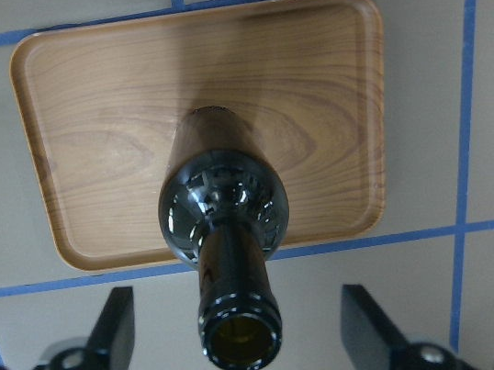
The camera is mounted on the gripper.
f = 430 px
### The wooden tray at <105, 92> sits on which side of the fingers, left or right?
The wooden tray at <105, 92>? left.

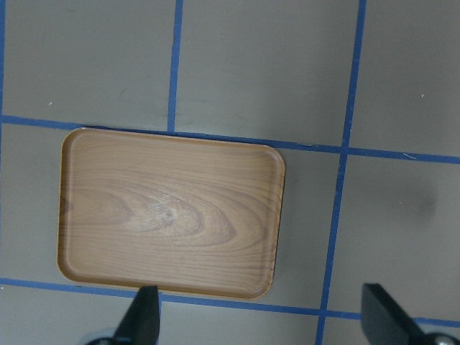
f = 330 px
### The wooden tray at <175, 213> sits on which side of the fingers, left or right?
The wooden tray at <175, 213>? left.

